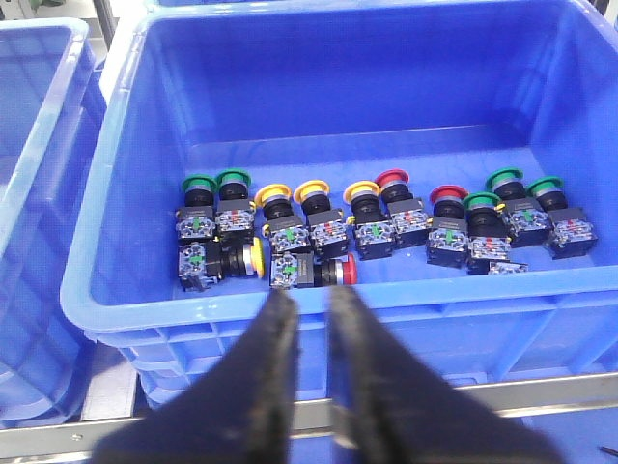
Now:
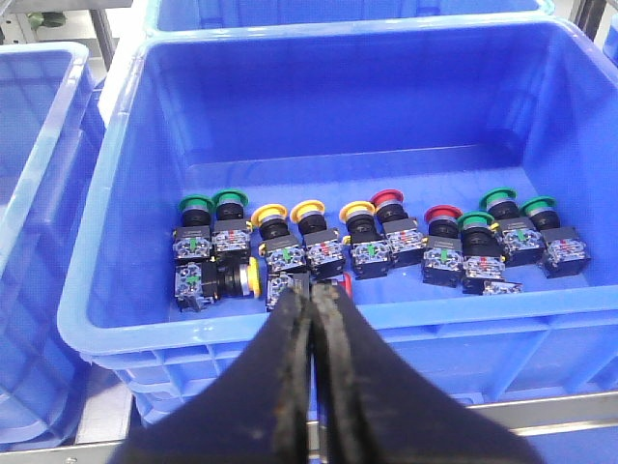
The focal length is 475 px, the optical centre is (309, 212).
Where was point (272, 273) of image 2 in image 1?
[276, 253]
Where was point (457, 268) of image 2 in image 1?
[462, 248]
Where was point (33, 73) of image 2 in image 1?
[32, 50]
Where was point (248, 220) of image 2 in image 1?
[252, 200]
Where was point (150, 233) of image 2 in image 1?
[153, 212]
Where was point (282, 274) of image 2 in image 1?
[286, 254]
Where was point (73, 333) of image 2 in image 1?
[77, 311]
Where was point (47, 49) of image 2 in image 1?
[47, 25]
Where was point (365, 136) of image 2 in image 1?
[370, 116]
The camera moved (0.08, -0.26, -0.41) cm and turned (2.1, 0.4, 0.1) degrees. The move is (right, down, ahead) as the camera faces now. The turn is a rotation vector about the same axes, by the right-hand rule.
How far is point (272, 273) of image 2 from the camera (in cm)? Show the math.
Same point in image 1: (276, 253)
Lens distortion: small
With the camera's turn undone = (276, 253) rotated by (-2.1, -0.4, -0.1) degrees = (273, 271)
Disparity in y = 271 - 273 = -2 px, too small to triangulate
Depth ≈ 43.0 cm
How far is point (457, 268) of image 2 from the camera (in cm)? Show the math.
Same point in image 1: (462, 248)
Lens distortion: small
With the camera's turn undone = (462, 248) rotated by (-2.1, -0.4, -0.1) degrees = (459, 265)
Disparity in y = 265 - 268 = -3 px, too small to triangulate
Depth ≈ 43.4 cm
